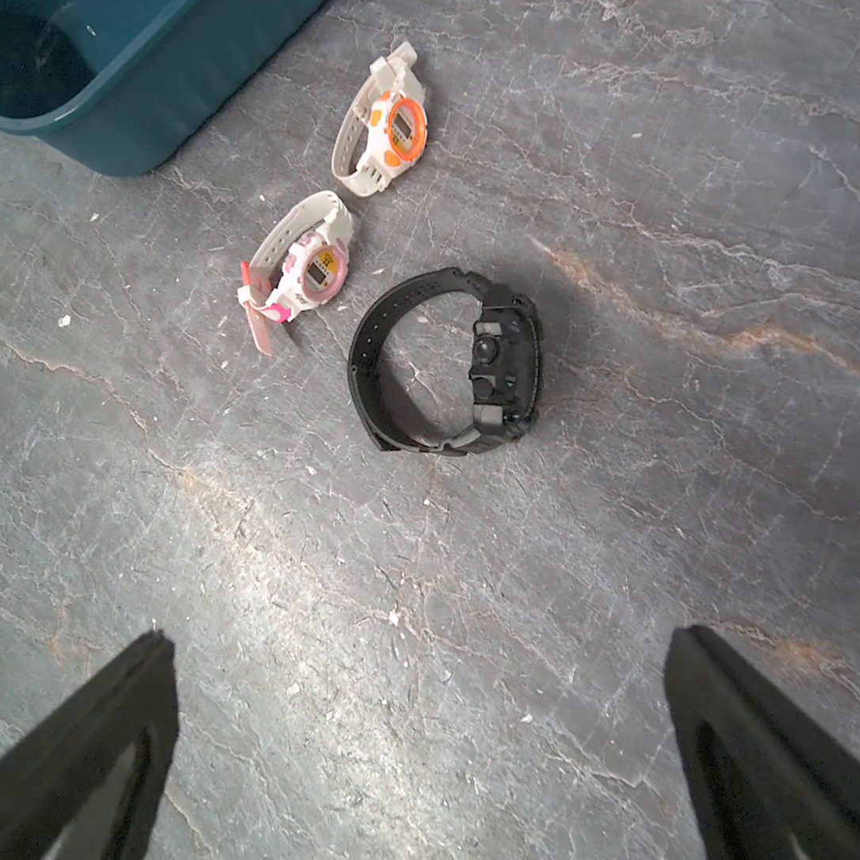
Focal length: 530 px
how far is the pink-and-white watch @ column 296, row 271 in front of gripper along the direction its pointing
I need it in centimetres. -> 16.8 cm
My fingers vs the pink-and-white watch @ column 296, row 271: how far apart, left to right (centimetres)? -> 5.7 cm left
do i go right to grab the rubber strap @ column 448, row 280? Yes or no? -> Yes
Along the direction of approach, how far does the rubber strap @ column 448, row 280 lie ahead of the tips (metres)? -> 0.156 m
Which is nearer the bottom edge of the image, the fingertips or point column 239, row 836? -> Point column 239, row 836
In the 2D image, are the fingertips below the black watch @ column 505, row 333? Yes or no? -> Yes
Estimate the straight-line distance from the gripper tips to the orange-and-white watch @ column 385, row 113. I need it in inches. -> 8.5 in
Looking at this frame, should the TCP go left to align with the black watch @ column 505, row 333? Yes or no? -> No
